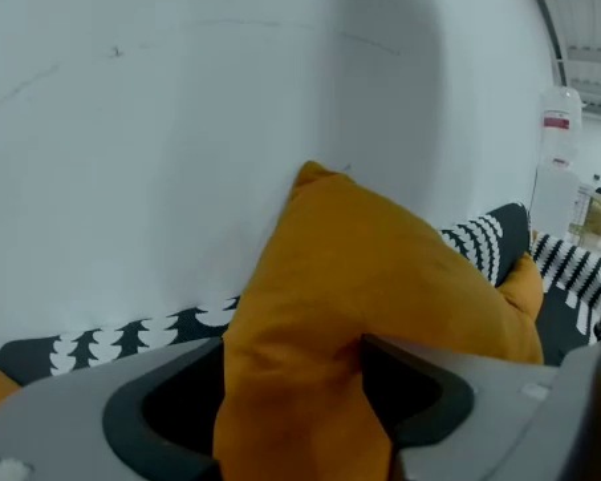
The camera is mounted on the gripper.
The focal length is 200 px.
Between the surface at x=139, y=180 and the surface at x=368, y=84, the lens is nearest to the surface at x=139, y=180.
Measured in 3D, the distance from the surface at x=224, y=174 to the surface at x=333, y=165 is 12 cm.
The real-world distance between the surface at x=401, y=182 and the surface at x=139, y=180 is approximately 32 cm.
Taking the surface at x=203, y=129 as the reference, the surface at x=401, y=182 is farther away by 11 cm.
